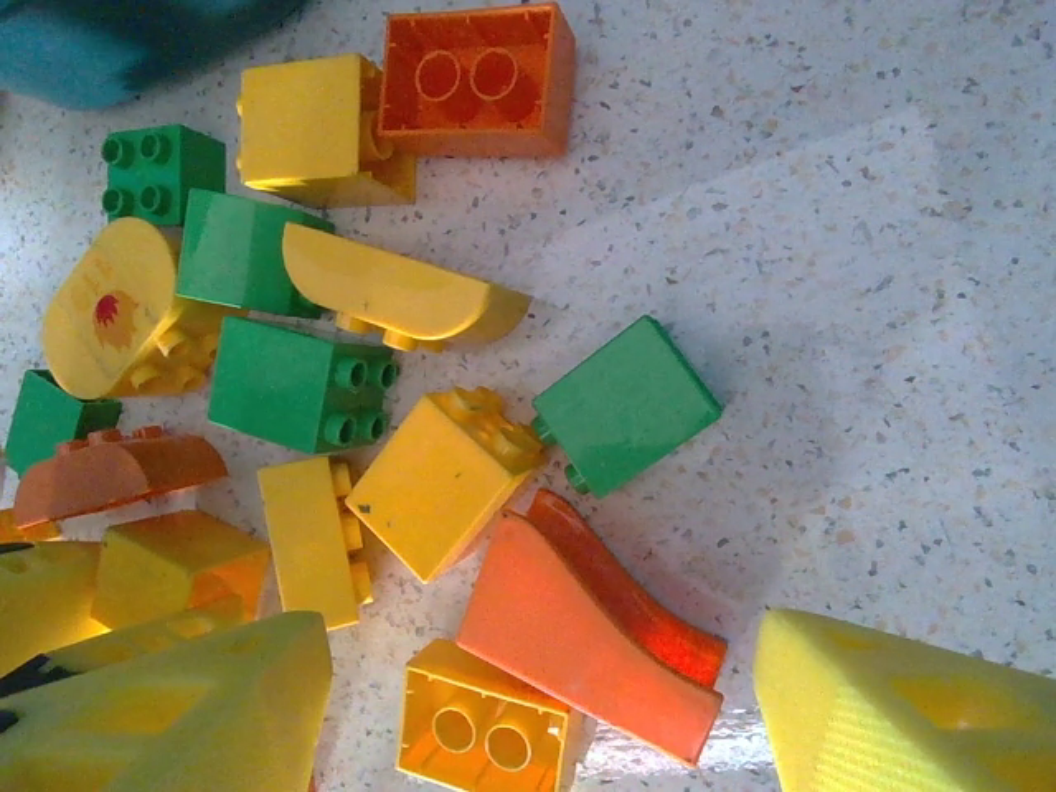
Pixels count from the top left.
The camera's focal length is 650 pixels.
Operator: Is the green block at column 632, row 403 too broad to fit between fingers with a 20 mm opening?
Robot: Yes
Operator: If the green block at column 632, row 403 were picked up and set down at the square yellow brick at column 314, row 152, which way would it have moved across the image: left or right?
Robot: Left
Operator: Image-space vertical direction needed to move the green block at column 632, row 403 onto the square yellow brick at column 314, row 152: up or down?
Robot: Up
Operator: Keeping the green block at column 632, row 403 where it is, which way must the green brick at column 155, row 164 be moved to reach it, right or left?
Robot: Right
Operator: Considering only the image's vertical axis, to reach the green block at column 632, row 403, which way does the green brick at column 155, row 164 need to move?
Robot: Down
